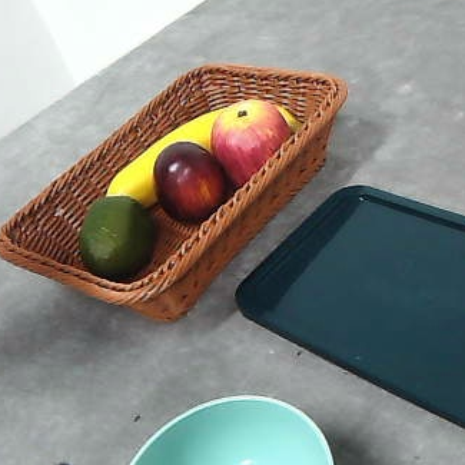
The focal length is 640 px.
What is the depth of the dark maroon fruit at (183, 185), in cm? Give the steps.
True size ≈ 6.1 cm
Endpoints: (163, 207), (213, 156)
Apparent size = √((213 - 163)² + (207 - 156)²) = 71 px
Distance = focal length × true size / apparent size = 640 × 6.1 / 71 = 55.0 cm
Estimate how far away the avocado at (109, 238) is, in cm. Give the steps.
True size ≈ 5.9 cm
Endpoints: (79, 238), (155, 238)
Apparent size = 155 - 79 = 76 px
Distance = focal length × true size / apparent size = 640 × 5.9 / 76 = 49.7 cm
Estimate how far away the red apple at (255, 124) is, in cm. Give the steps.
True size ≈ 6.8 cm
Endpoints: (219, 161), (276, 104)
Apparent size = √((276 - 219)² + (161 - 104)²) = 81 px
Distance = focal length × true size / apparent size = 640 × 6.8 / 81 = 53.7 cm
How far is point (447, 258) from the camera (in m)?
0.484
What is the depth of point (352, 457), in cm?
39.6
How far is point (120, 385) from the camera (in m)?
0.476
